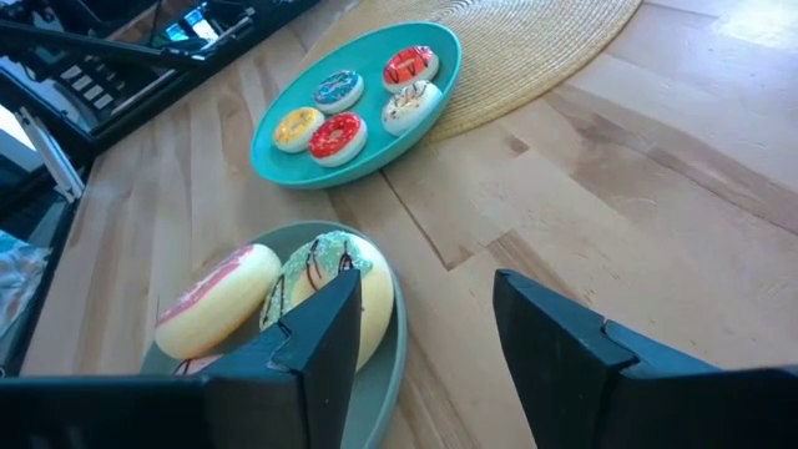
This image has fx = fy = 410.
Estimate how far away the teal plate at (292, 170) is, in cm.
33.3
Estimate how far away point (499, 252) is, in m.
0.221
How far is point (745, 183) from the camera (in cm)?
18.6
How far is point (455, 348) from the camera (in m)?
0.199
